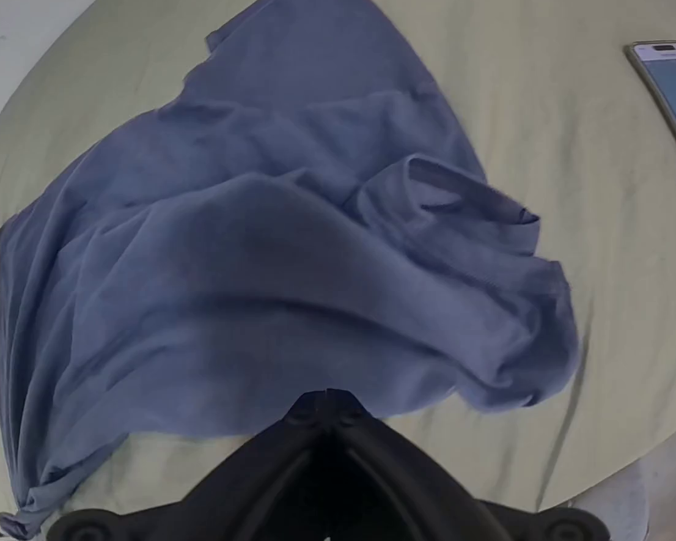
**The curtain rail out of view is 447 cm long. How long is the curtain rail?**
The curtain rail is 447 cm long.

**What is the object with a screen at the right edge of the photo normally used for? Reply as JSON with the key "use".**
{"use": "making calls, sending messages and using apps"}

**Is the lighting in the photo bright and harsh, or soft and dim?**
Soft and dim

**what depth is the surface at <263, 160> at
(Unit: centimetres) Format: JSON**
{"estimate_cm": 23.0}

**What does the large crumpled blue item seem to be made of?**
It seems to be made of soft woven fabric.

